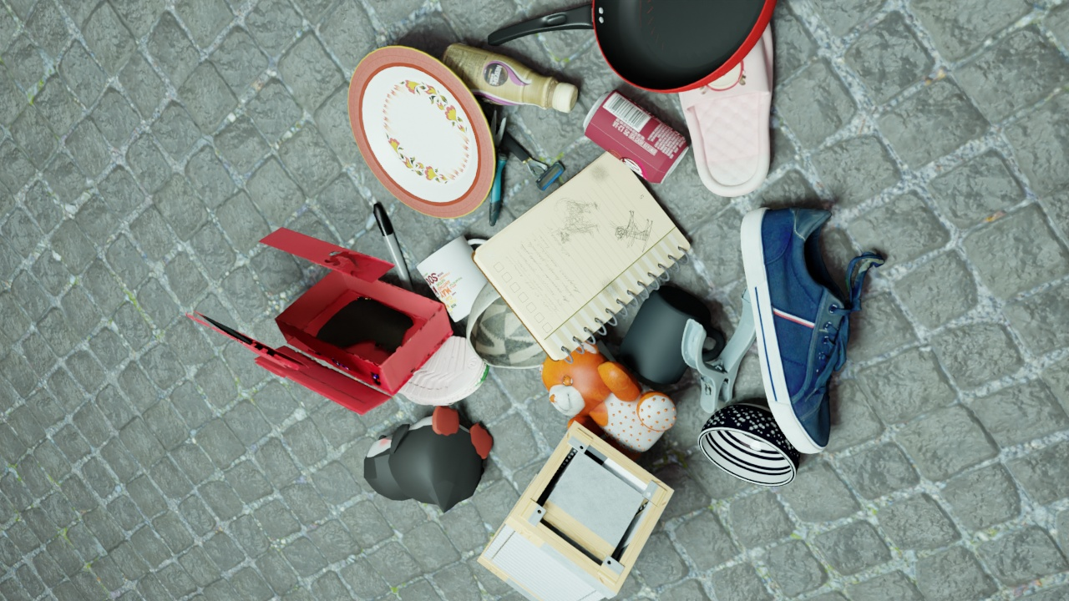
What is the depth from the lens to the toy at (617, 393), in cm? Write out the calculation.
Opposite edges: (545, 359), (659, 440)
True size across the line of sight ≈ 17.1 cm
Size in the image = √((659 - 545)² + (440 - 359)²) = 140 px
Focal length ≈ 770 px
Depth = focal length · true size / size in the image = 770 · 17.1 / 140 = 94.1 cm
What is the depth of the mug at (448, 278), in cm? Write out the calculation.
Opposite edges: (426, 282), (486, 240)
True size across the line of sight ≈ 9.7 cm
Size in the image = √((486 - 426)² + (282 - 240)²) = 73 px
Depth = focal length · true size / size in the image = 770 · 9.7 / 73 = 102.3 cm
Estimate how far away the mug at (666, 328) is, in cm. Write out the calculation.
Opposite edges: (704, 304), (634, 374)
True size across the line of sight ≈ 12.2 cm
Size in the image = √((704 - 634)² + (374 - 304)²) = 99 px
Depth = focal length · true size / size in the image = 770 · 12.2 / 99 = 94.9 cm
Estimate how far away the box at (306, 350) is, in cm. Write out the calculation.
Opposite edges: (187, 314), (380, 405)
True size across the line of sight ≈ 27.0 cm
Size in the image = √((380 - 187)² + (405 - 314)²) = 213 px
Depth = focal length · true size / size in the image = 770 · 27.0 / 213 = 97.6 cm
